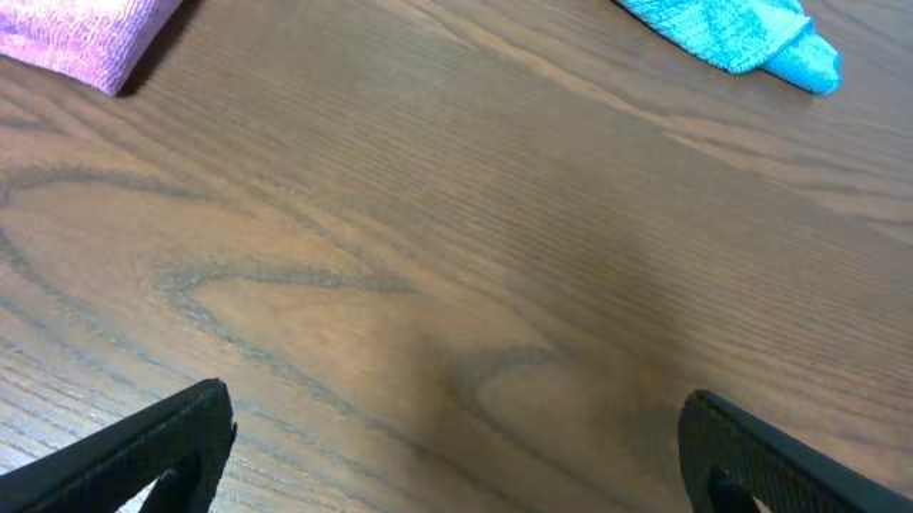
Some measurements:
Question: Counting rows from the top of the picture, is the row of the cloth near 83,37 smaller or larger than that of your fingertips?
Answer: smaller

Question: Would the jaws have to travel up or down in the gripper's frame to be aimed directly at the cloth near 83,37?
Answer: up

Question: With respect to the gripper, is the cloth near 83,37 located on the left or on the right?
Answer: left

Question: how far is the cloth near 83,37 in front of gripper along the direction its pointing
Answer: 18.5 cm

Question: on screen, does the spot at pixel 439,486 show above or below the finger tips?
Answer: below

